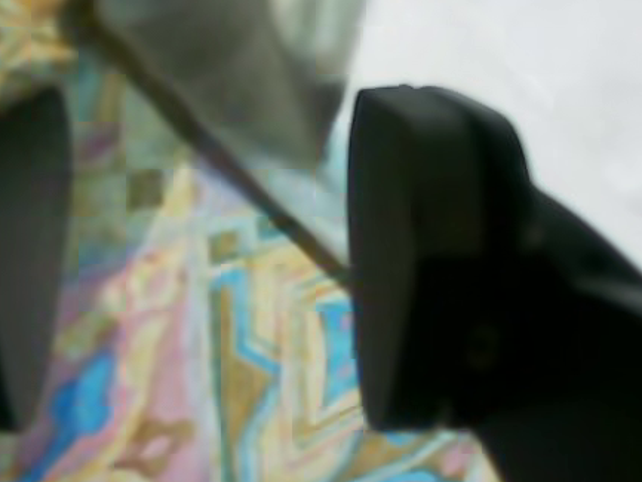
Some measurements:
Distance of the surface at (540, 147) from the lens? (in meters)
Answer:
0.219m
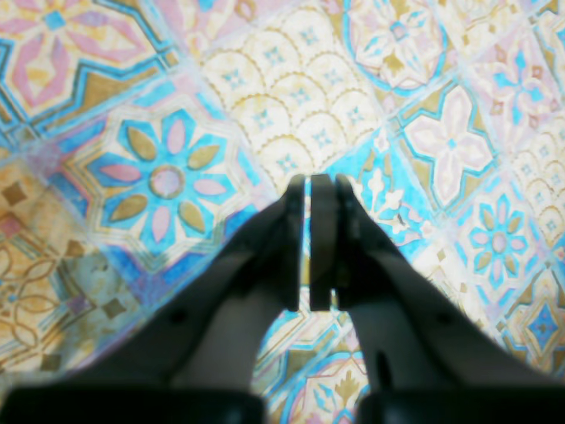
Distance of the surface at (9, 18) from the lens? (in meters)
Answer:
0.157m
